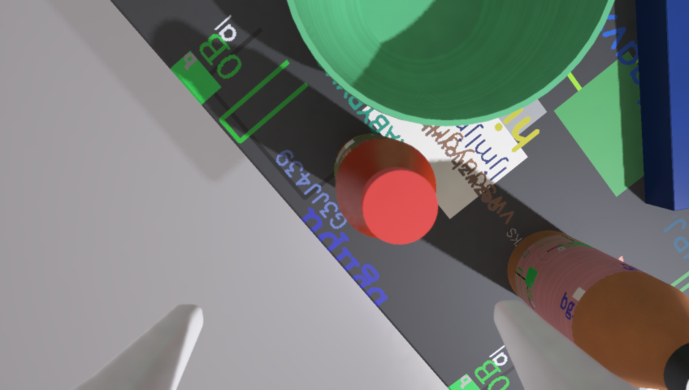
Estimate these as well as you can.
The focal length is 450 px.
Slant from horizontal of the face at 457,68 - 43 degrees
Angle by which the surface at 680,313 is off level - 62 degrees
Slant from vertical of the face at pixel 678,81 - 90 degrees
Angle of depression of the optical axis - 80 degrees
